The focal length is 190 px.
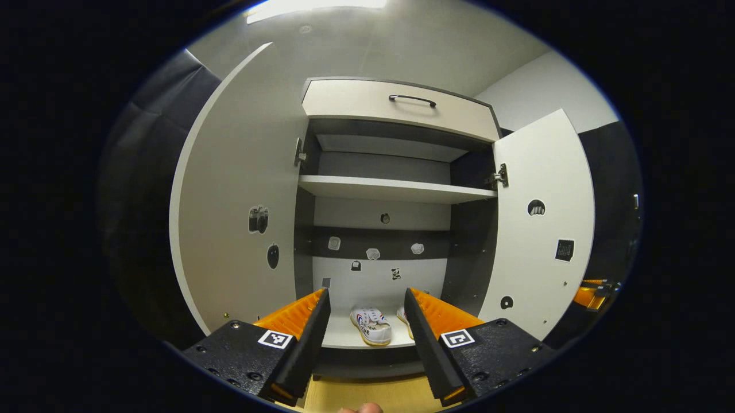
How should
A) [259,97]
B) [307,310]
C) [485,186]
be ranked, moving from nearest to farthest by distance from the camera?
[307,310], [259,97], [485,186]

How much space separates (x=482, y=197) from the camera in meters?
0.408

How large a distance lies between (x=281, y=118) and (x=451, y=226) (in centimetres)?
67.3

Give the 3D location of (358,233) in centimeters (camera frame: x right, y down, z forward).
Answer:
(-3.3, 10.5, 67.7)

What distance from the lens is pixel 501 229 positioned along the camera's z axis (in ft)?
1.121

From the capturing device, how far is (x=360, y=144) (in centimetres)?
54.2

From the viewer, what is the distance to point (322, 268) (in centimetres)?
66.1

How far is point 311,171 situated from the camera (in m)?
0.503

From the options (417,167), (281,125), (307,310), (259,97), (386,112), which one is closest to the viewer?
(307,310)

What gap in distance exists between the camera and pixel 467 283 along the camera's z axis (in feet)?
1.563

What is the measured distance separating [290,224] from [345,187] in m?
0.155

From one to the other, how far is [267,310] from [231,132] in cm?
25.4

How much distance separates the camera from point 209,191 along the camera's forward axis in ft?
0.350

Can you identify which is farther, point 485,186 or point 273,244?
point 485,186

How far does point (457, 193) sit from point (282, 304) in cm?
44.9

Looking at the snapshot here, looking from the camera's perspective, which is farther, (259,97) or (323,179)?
(323,179)

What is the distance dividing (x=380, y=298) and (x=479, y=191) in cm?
58.1

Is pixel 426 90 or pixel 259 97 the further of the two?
pixel 426 90

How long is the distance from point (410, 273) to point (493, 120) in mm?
664

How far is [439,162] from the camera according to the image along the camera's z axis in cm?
65.6

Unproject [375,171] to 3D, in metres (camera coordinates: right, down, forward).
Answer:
(0.031, -0.158, 0.672)

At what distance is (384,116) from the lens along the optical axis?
34.7 centimetres

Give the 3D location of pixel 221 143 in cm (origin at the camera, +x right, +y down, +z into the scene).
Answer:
(-12.4, -6.4, 11.1)
